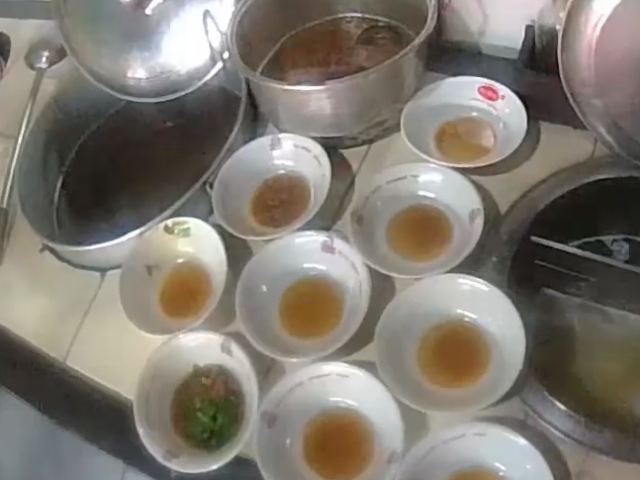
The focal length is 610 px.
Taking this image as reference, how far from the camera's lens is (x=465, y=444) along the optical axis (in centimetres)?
58.0

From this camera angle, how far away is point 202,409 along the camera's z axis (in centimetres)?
67.8

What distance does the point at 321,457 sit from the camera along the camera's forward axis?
627 mm

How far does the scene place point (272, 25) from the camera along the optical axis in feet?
2.911

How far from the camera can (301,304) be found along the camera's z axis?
0.714 meters

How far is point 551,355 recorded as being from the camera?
2.604ft

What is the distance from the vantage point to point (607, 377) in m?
0.746

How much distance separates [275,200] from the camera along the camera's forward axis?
818 millimetres

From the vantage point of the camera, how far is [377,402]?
2.024 ft
